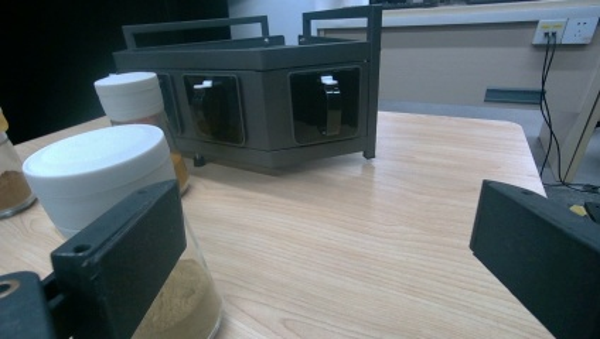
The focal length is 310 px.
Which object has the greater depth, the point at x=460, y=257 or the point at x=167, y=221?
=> The point at x=460, y=257.
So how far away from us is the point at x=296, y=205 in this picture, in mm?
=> Approx. 320 millimetres.
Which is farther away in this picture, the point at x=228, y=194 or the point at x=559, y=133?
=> The point at x=559, y=133.
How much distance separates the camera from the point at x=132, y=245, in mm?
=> Approx. 68 millimetres.
